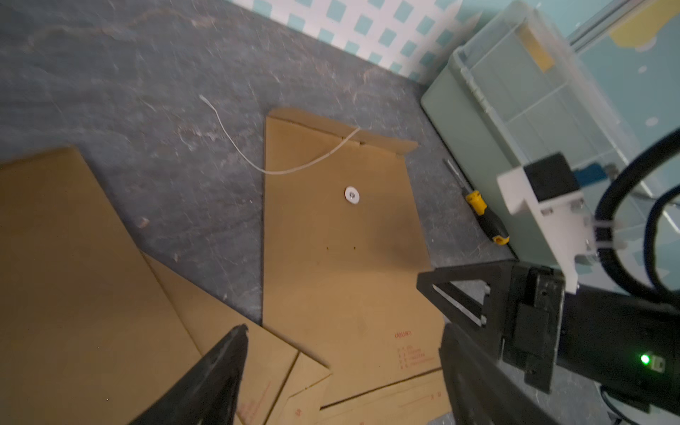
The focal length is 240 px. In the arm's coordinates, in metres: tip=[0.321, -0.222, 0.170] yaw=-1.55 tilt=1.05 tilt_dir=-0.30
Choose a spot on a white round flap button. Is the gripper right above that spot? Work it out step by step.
White round flap button: at (350, 192)
Spot straight below the gripper: (260, 342)
Gap right in the image ≈ 0.096 m
Gap up in the image ≈ 0.174 m
Image right, in the arm's axes = (cos(yaw), sin(yaw)) = (cos(-1.55), sin(-1.55)) = (0.021, -1.000)
Image up, in the arm's axes = (-sin(yaw), cos(yaw)) = (1.000, 0.021)
Move = gap right × image right + gap up × image up = 0.096 × (0.021, -1.000) + 0.174 × (1.000, 0.021) = (0.176, -0.092) m
Target = tip + move = (0.321, -0.222) + (0.176, -0.092) = (0.497, -0.314) m
Distance to move = √(0.176² + (-0.092)²) = 0.199 m
Lined up (within 0.02 m)? 0.199 ≥ 0.02, so no
